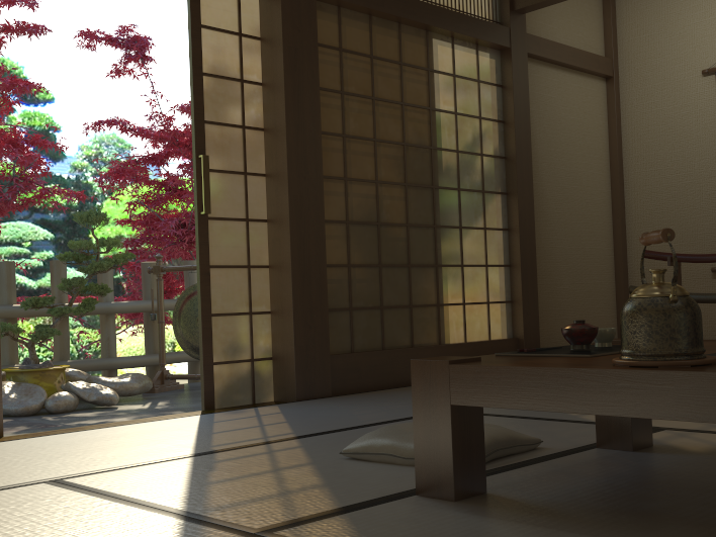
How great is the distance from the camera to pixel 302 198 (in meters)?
4.82

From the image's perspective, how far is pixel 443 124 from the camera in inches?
229

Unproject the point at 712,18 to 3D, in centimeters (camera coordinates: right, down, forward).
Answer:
(261, -184, 667)

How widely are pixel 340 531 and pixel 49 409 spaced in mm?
3990

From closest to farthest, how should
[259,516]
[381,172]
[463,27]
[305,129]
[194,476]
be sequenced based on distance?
1. [259,516]
2. [194,476]
3. [305,129]
4. [381,172]
5. [463,27]

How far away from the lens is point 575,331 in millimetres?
2426

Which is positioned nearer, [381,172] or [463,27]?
[381,172]

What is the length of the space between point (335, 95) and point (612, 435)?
9.54 feet

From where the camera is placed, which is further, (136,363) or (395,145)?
(136,363)

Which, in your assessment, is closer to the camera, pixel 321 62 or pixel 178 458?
pixel 178 458

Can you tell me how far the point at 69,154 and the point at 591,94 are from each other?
248 inches

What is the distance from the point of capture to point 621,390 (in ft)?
6.18

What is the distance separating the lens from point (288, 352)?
4.75 meters

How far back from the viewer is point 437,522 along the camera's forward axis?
2.01m

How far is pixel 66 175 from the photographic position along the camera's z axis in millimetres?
10520

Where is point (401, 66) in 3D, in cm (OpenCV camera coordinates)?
(27, -125, 555)

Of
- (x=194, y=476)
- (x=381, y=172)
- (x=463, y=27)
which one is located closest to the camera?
(x=194, y=476)

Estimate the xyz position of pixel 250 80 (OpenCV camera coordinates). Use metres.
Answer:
(-0.58, -1.02, 4.87)

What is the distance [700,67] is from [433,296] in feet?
9.46

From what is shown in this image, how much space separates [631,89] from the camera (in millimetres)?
7132

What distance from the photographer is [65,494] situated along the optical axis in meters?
2.49

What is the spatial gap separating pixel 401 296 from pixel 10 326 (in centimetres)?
256

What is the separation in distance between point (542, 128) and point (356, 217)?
204 cm
